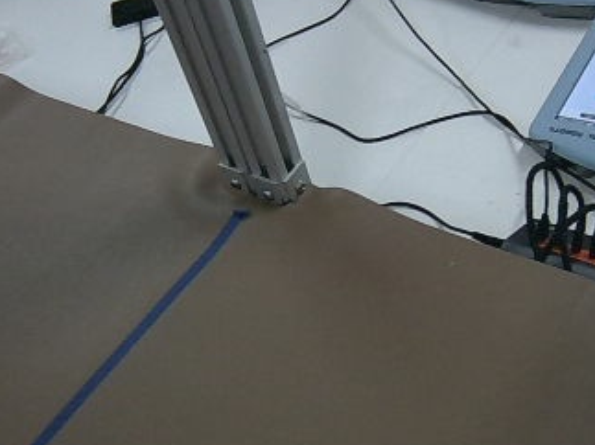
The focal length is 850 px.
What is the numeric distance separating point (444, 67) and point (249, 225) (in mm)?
366

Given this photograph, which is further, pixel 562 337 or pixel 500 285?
pixel 500 285

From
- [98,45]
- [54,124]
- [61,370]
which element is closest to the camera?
[61,370]

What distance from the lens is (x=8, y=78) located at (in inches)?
34.77

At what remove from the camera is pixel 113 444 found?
54.8 centimetres

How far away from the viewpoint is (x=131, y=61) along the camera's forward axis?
1.058 meters

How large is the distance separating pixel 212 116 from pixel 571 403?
0.325 metres

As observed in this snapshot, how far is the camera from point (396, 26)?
0.987 m

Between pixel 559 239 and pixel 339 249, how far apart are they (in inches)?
6.90

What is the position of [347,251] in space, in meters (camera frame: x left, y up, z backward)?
(-0.036, -0.021, -0.614)

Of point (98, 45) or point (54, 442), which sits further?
point (98, 45)

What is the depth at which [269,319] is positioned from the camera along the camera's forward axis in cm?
58.8

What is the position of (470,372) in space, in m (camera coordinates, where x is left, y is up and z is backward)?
(-0.108, -0.094, -0.521)

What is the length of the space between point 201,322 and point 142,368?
5.1 centimetres

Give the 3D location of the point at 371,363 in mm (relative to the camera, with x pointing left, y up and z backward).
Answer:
(-48, -91, -543)

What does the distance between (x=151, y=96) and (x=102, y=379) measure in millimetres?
488

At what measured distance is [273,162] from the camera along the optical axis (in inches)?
24.79

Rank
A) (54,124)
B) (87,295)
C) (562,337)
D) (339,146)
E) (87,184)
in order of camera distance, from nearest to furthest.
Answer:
1. (562,337)
2. (87,295)
3. (87,184)
4. (54,124)
5. (339,146)

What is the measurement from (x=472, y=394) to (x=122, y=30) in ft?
2.538

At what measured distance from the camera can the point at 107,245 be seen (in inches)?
26.73

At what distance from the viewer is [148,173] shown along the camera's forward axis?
72.8 cm

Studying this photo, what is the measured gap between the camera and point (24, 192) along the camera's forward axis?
0.750 meters

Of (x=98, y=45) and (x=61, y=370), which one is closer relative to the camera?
(x=61, y=370)
